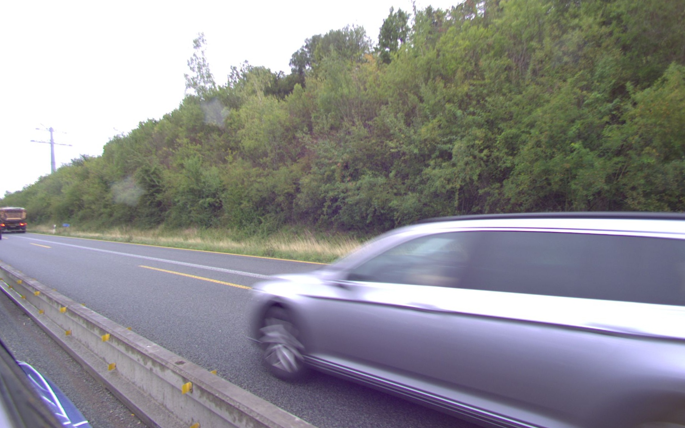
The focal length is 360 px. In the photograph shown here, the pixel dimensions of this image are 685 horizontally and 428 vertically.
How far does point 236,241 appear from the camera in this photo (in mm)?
18786

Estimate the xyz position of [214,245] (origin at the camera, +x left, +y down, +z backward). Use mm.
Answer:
(6309, 1516, -17651)

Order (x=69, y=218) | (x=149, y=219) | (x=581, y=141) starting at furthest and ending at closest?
1. (x=69, y=218)
2. (x=149, y=219)
3. (x=581, y=141)

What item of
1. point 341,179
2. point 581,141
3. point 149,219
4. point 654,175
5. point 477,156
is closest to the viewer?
point 654,175

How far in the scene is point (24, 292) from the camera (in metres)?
5.89

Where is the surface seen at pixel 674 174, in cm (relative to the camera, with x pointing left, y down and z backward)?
(-774, -91, -854)

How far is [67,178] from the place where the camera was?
55.9 metres

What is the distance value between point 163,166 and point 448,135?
31.3 meters

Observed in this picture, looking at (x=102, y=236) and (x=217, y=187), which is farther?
(x=102, y=236)

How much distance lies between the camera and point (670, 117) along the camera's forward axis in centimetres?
865

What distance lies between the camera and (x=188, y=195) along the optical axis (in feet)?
81.1

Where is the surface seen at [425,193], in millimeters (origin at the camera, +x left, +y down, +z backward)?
(-3484, -846, -15250)

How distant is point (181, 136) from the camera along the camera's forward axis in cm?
3921

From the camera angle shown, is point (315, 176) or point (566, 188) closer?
point (566, 188)

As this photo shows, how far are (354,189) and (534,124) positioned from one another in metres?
6.81

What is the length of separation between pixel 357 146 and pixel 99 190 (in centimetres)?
3733

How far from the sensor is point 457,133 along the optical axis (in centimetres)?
1343

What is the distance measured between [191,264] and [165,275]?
200 cm

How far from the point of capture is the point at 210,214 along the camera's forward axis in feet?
78.3

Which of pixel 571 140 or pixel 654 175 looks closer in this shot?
pixel 654 175

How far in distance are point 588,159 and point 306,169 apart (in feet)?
47.5

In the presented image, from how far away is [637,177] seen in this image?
29.5 feet

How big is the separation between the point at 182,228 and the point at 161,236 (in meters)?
2.00
